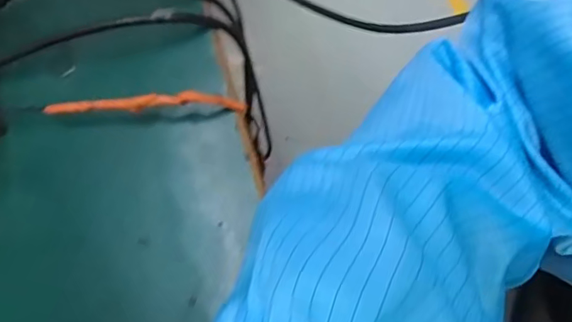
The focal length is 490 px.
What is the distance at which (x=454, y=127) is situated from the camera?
0.206 m

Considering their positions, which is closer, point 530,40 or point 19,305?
point 530,40

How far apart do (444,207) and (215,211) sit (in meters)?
0.133

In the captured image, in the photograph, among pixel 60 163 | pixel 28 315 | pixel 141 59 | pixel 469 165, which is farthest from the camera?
pixel 141 59

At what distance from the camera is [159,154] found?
0.909 ft

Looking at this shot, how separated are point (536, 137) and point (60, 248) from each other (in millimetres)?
237

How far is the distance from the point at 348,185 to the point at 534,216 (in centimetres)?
8.1

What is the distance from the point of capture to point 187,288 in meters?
0.243

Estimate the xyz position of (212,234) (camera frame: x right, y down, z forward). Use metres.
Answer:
(-0.038, 0.038, 0.257)

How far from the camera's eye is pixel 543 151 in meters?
0.212

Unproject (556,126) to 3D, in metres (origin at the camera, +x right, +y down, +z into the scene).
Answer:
(0.111, -0.014, 0.202)

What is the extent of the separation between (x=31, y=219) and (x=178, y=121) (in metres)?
0.095

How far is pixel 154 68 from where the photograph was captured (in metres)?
0.308

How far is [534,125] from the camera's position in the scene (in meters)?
0.211

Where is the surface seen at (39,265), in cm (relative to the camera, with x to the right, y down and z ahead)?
(-12.7, 5.4, 25.4)

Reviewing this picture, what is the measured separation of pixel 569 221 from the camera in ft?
0.692

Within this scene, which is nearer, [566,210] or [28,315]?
[566,210]

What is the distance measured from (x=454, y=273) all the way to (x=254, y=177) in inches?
5.48

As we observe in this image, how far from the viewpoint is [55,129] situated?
0.281 metres

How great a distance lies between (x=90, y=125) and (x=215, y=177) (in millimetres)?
81

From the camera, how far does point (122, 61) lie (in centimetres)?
30.6

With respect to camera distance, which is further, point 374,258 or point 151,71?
point 151,71

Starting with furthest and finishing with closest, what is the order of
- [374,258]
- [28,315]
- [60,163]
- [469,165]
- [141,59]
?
1. [141,59]
2. [60,163]
3. [28,315]
4. [469,165]
5. [374,258]
